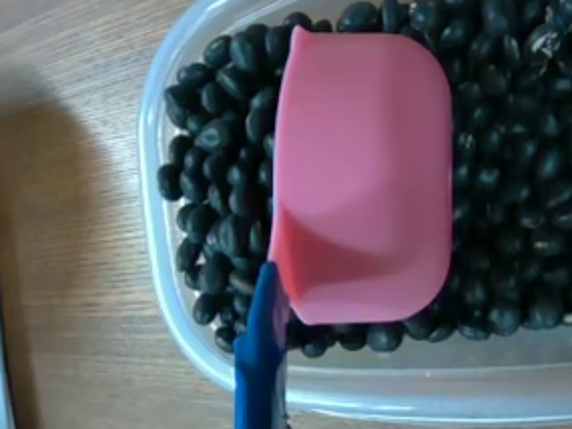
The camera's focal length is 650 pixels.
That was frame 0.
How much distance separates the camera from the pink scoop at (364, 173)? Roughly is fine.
14 cm

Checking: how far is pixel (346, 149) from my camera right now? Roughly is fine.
14 cm

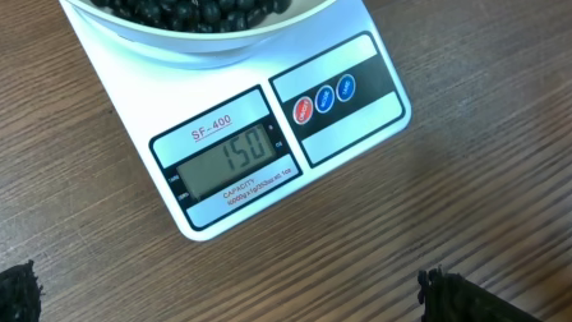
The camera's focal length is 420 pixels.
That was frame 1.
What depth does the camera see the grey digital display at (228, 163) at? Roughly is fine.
22 cm

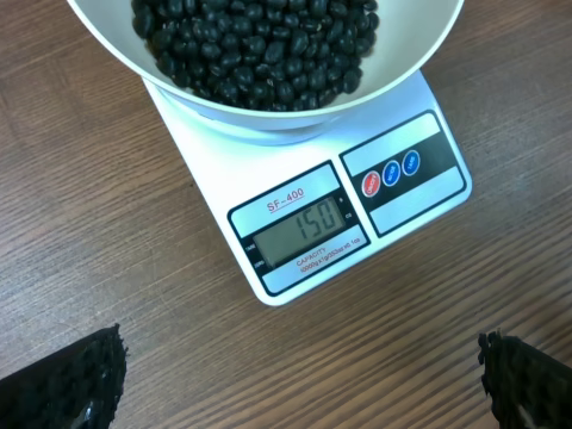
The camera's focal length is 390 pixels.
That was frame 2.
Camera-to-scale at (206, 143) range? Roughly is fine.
22 cm

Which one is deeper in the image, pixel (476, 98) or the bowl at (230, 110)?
pixel (476, 98)

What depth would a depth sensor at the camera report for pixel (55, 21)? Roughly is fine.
24 cm

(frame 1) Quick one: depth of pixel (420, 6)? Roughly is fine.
28 cm

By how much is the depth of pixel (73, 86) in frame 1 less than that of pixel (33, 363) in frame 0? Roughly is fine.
11 cm

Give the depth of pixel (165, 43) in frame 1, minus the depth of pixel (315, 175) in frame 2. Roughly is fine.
-7 cm

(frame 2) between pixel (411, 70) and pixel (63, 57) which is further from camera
pixel (63, 57)

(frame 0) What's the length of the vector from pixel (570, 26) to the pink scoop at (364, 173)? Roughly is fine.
7 cm

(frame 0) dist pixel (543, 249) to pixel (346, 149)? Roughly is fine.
7 cm

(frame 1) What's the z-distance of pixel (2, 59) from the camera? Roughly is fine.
21 cm

